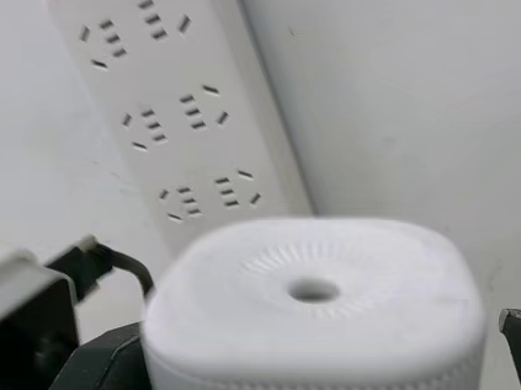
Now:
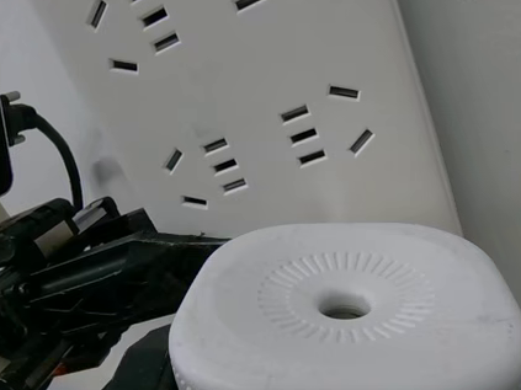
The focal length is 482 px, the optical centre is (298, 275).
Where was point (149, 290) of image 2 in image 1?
moved
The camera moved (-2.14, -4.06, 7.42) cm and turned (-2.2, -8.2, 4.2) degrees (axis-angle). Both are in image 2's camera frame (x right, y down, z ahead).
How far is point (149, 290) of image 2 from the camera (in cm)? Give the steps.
Match in image 1: it moved, so can't triangulate
Depth ~ 16.9 cm
